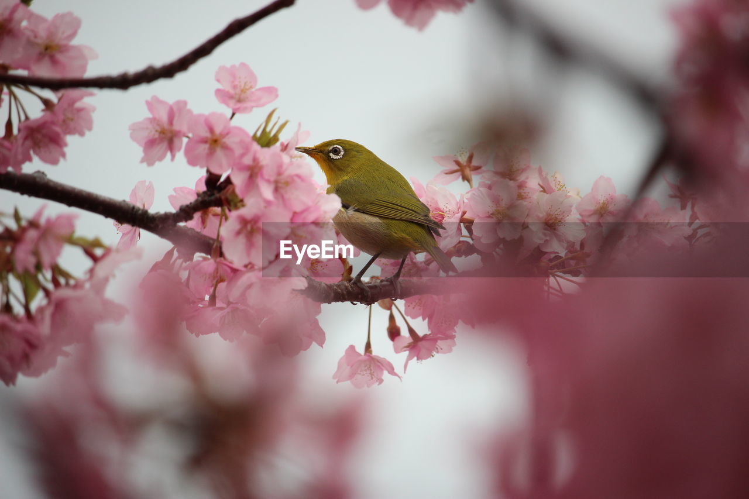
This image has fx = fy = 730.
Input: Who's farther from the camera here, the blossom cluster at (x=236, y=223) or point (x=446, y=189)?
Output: Point (x=446, y=189)
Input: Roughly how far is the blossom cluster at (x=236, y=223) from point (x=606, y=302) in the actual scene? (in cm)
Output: About 18.8 cm
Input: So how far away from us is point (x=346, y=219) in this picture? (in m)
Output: About 0.545 m
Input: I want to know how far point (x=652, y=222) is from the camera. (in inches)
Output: About 20.4 in
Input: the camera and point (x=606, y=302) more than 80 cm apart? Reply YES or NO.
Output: NO
